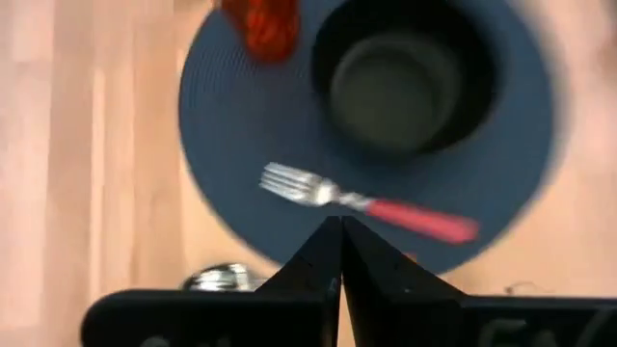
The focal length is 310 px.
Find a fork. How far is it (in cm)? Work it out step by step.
Pixel: (362, 201)
Edge pixels: (261, 175), (475, 238)
Apparent size = sqrt((475 - 261)^2 + (238 - 175)^2) = 223 px
True size: about 20.7 cm
Distance from the camera = focal length * true size / apparent size = 310 * 20.7 / 223 = 28.8 cm
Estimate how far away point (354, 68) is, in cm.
31.7
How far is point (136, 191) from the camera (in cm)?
31.0
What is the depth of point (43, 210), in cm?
31.2
